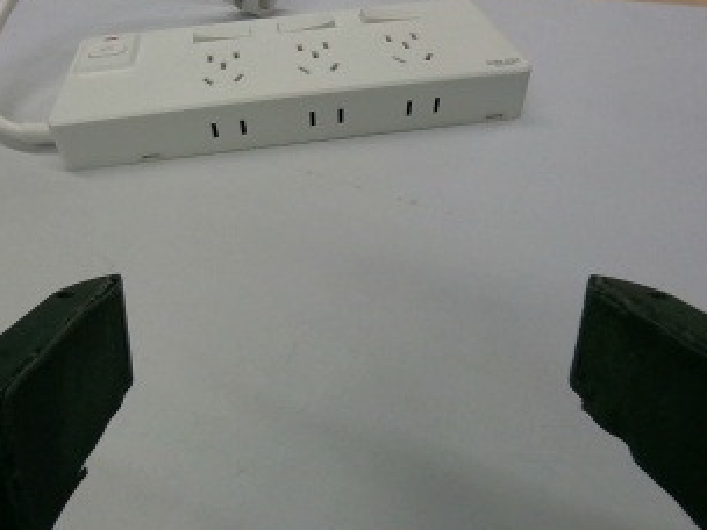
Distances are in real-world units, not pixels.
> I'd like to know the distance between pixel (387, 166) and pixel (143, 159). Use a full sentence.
Measured point to point, pixel (387, 166) and pixel (143, 159) are 0.109 meters apart.
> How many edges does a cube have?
A cube has twelve edges.
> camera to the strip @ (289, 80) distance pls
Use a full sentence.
The camera sees the strip @ (289, 80) at a depth of 0.223 meters.
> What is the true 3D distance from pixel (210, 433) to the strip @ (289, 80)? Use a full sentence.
Pixel (210, 433) and the strip @ (289, 80) sit about 0.156 meters from each other.
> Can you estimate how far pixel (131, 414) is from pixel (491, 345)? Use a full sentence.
Going straight from pixel (491, 345) to pixel (131, 414) covers 0.109 meters.
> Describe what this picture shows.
A white power strip with several sockets and switches lies on a pale surface, with two dark gripper fingers at the left and right edges of the view.
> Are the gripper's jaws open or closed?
The gripper's jaws are wide open.
